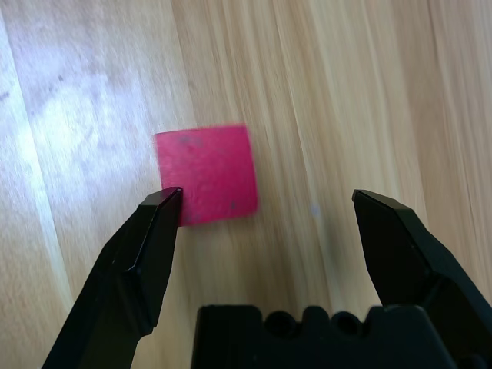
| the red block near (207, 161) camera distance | 13.2 centimeters |
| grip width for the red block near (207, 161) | 4.0 centimeters |
